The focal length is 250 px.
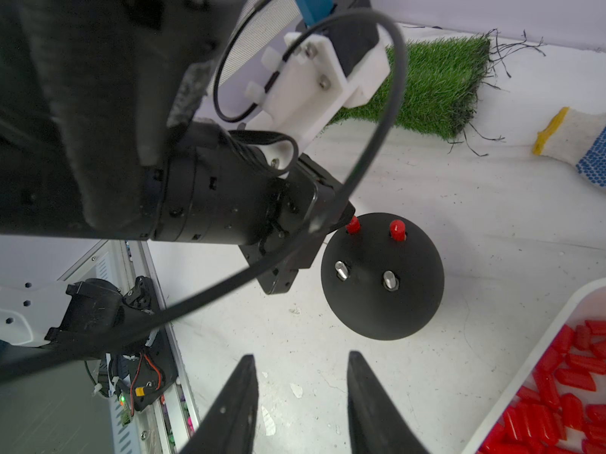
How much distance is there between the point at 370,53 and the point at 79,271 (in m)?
0.738

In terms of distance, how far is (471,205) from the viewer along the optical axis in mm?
325

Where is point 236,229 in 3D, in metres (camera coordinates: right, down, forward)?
(-0.035, 0.001, 0.134)

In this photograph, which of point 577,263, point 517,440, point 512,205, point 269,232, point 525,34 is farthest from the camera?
point 525,34

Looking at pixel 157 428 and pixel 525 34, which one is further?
pixel 525 34

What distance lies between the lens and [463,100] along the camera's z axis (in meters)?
0.344

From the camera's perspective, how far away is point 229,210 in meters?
0.124

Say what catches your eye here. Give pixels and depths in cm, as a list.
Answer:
- white tray (596, 386): 21.8 cm

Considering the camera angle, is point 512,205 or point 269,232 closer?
point 269,232

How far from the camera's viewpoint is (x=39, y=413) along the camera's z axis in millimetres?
431

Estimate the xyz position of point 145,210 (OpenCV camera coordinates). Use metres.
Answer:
(-0.064, -0.006, 0.101)

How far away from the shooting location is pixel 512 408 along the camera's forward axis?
225 mm

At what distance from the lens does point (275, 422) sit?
11.70 inches

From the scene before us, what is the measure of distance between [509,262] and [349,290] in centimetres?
19.5

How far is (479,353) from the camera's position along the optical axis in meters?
0.259

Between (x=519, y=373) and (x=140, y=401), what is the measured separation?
0.446 metres

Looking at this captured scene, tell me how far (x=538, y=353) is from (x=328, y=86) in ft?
0.762

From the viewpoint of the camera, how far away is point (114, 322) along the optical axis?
341 millimetres
